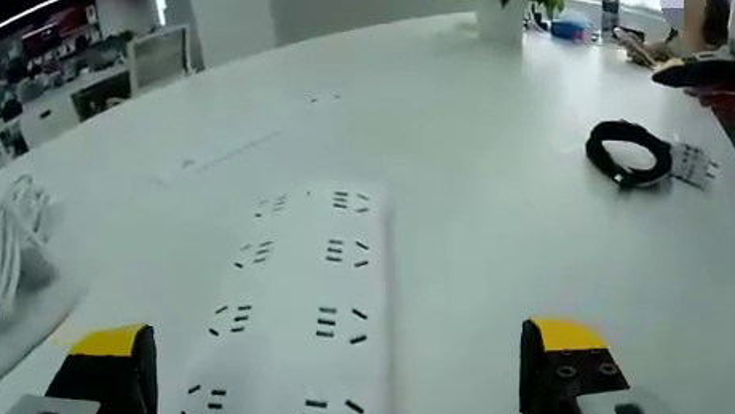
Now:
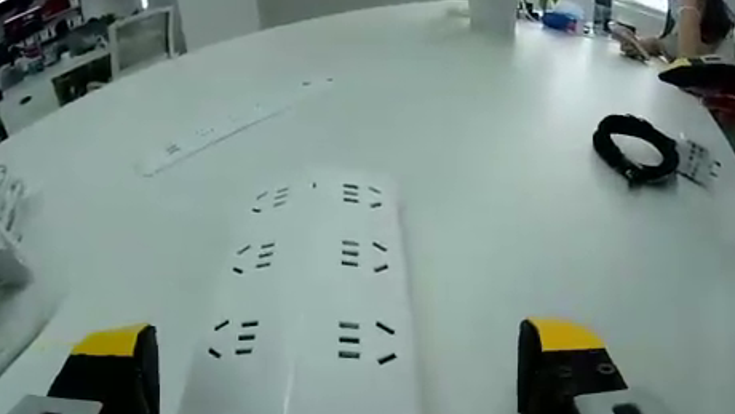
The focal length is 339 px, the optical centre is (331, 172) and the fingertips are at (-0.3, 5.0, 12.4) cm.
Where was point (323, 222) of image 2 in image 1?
[314, 225]
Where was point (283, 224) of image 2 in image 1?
[280, 226]
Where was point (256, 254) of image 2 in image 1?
[254, 251]
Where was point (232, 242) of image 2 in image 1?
[235, 241]
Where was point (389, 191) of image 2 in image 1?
[377, 197]
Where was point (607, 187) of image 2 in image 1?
[599, 193]
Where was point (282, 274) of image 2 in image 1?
[275, 267]
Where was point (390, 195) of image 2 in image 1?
[378, 201]
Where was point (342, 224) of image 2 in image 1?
[330, 226]
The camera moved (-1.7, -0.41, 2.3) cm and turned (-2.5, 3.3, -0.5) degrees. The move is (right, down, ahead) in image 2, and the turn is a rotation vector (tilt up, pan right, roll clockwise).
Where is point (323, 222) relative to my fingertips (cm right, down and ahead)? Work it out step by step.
In image 1: (314, 225)
Lens distortion: small
Without the rotation = (314, 225) rotated by (2.5, -3.3, 0.5) degrees = (294, 210)
Disparity in x = 294 - 323 = -29 px
Pixels from centre = 294 - 331 = -37 px
Depth = (focal length × move right - pixels from centre × move ahead) / disparity = (339 × (-1.7) - (-37) × 2.3) / (-29) = (-576.3 - (-85.1)) / (-29) = -491.2 / (-29) = 16.9 cm
Right of the camera = (x - centre x) × depth / focal length = (323 - 331) × 16.9 / 339 = -0.4 cm
Down from the camera = (y - centre y) × depth / focal length = (222 - 172) × 16.9 / 339 = 2.5 cm
Offset = (right, down, depth) - fingertips = (-0.4, 2.5, 16.9) - (-0.3, 5.0, 12.4) = (-0.1, -2.5, 4.5) cm
Between the fingers? no
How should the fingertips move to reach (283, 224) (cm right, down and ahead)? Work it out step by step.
In image 1: (280, 226)
Lens distortion: small
Without the rotation = (280, 226) rotated by (2.5, -3.3, 0.5) degrees = (260, 211)
Disparity in x = 260 - 283 = -23 px
Pixels from centre = 260 - 331 = -71 px
Depth = (focal length × move right - pixels from centre × move ahead) / disparity = (339 × (-1.7) - (-71) × 2.3) / (-23) = (-576.3 - (-163.3)) / (-23) = -413 / (-23) = 18.0 cm
Right of the camera = (x - centre x) × depth / focal length = (283 - 331) × 18.0 / 339 = -2.5 cm
Down from the camera = (y - centre y) × depth / focal length = (224 - 172) × 18.0 / 339 = 2.8 cm
Offset = (right, down, depth) - fingertips = (-2.5, 2.8, 18.0) - (-0.3, 5.0, 12.4) = (-2.2, -2.2, 5.6) cm
Between the fingers? no
